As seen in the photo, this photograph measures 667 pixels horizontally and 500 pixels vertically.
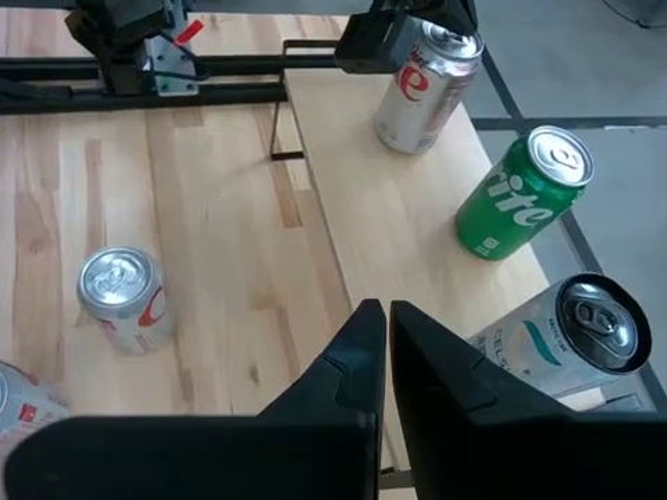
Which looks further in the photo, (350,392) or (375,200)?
(375,200)

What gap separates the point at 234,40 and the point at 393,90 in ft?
1.26

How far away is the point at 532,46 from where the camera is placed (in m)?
2.26

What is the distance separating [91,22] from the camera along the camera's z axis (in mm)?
478

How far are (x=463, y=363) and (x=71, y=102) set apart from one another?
0.62 meters

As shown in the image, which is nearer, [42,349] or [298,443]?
[298,443]

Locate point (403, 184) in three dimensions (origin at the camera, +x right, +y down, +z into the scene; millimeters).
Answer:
(69, -64, 436)

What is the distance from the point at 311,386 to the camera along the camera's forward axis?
2.55 inches

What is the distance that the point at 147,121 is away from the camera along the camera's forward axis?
0.58m

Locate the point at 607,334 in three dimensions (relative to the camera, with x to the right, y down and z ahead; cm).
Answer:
(13.6, 4.2, 21.7)

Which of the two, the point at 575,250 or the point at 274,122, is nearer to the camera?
the point at 274,122

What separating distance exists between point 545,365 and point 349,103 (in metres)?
0.33

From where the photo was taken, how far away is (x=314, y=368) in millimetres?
71

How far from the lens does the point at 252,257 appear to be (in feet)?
1.74

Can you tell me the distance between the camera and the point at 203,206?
54.6 cm

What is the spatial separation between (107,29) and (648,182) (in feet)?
7.30

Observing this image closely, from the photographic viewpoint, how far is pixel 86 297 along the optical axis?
1.168ft

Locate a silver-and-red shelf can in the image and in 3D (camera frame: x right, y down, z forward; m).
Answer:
(418, 86), at (0.073, -0.138, 0.376)

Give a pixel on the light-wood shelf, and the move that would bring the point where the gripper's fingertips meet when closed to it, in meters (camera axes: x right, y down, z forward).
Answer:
(370,209), offset (0.019, -0.055, 0.306)

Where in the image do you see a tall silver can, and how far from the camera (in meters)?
[577, 340], 0.213 meters
